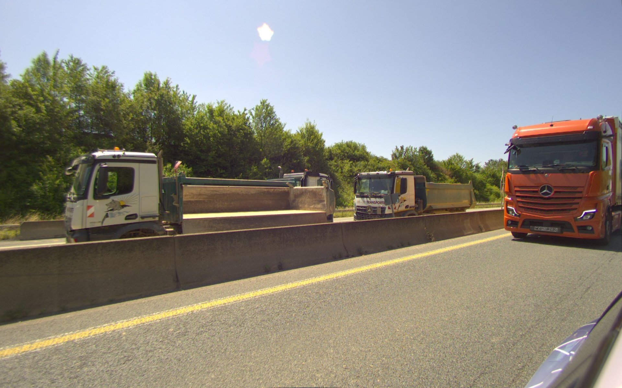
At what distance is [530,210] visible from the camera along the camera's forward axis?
10.1 meters

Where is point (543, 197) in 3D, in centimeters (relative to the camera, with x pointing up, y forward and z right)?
(-22, 982, 724)

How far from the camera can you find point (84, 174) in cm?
800

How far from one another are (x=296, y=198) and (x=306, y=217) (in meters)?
2.46

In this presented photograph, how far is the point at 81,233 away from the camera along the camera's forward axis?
25.7ft

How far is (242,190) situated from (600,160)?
1167 cm

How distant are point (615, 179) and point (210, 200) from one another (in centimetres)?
1363

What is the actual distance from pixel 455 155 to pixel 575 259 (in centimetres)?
7056

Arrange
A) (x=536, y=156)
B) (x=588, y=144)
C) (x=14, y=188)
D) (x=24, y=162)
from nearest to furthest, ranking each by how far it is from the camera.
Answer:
(x=588, y=144), (x=536, y=156), (x=14, y=188), (x=24, y=162)

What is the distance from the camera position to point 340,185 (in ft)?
146

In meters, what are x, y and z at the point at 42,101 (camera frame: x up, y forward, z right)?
(7.49, 28.20, -23.13)

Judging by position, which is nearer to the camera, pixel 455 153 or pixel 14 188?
pixel 14 188

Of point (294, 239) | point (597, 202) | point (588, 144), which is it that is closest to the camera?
point (294, 239)

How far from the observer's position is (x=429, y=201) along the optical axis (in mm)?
15885

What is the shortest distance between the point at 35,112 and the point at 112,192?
22932mm

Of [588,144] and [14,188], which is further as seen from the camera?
[14,188]

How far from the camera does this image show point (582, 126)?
931cm

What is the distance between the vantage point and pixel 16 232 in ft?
56.9

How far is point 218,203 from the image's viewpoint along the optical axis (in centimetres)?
1260

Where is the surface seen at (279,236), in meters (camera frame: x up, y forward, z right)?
(-0.93, 6.64, -0.57)

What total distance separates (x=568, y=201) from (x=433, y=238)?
3939mm

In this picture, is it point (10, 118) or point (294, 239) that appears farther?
point (10, 118)

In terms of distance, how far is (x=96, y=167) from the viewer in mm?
8058
